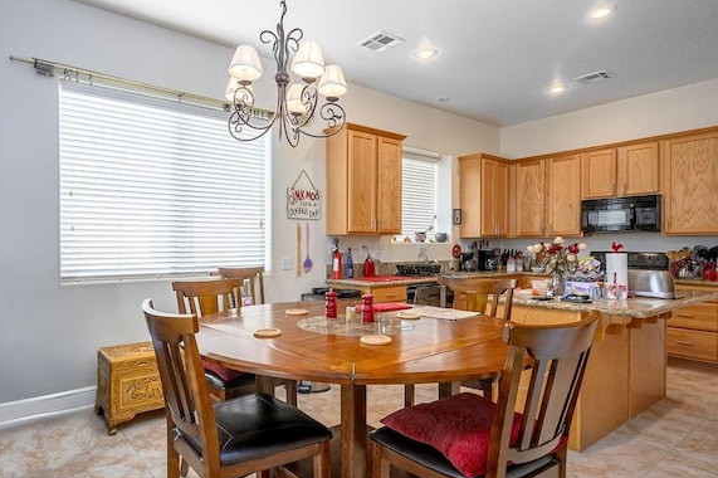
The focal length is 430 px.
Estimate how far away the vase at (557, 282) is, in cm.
296.3
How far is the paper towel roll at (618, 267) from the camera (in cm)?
283.4
